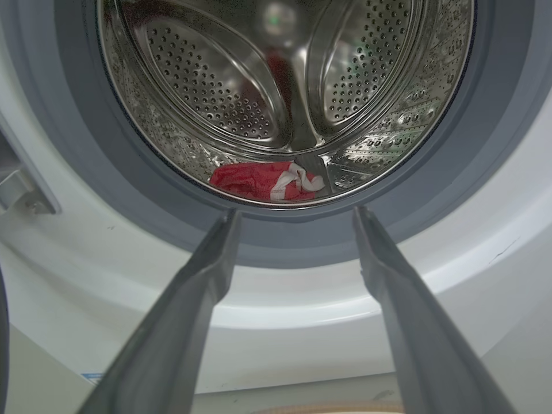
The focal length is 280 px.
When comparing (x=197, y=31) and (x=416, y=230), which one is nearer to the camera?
(x=416, y=230)

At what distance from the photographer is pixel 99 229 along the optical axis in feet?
0.81

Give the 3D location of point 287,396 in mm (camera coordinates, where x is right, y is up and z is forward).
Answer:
(18, -310, 465)

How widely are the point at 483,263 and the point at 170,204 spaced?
30.6 centimetres

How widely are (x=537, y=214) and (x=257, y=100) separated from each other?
48.2 cm

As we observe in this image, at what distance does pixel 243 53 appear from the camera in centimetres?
50.0

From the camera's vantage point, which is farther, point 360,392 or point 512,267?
point 360,392

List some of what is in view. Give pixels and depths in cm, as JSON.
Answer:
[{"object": "grey gasket", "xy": [81, 144], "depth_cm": 19.7}]

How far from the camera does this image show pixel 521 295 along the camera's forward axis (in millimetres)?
310

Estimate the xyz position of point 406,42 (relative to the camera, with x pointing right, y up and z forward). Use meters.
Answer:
(0.248, 0.316, 0.507)

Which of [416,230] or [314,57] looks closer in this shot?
[416,230]

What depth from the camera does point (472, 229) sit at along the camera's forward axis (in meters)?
0.26

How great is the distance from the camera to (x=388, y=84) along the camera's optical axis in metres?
0.55

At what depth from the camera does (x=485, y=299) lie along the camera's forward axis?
309 mm

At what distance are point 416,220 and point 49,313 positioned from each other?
0.36 m

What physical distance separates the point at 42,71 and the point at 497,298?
46.0 centimetres

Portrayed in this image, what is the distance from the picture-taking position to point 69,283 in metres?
0.26

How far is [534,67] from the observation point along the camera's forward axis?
0.526ft
